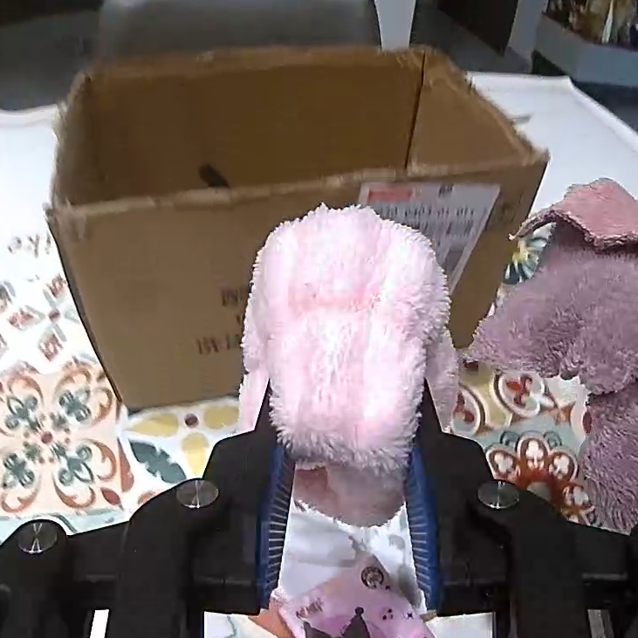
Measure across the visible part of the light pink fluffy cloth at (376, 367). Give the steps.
True size ≈ 4.6 cm
Edge pixels: (243, 359), (456, 372)
Size in the image = √((456 − 243)² + (372 − 359)²) = 213 px
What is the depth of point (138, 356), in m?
0.254
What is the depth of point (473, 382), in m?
0.331
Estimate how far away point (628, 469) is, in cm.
13.5
